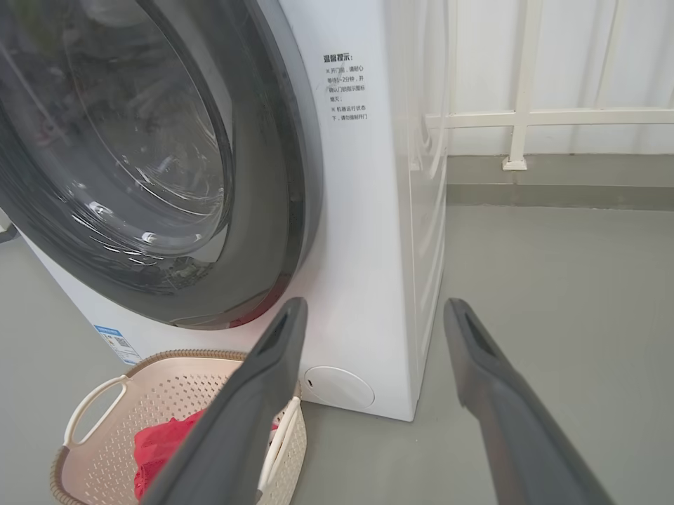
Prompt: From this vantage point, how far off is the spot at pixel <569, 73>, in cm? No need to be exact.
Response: 81 cm

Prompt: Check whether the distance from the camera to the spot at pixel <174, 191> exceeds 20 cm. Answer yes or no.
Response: yes

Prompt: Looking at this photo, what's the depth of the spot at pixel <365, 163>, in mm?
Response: 263 mm

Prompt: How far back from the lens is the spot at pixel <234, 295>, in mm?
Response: 365 mm

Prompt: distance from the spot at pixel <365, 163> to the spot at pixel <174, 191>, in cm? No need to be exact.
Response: 24 cm

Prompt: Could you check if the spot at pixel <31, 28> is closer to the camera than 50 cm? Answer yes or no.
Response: yes

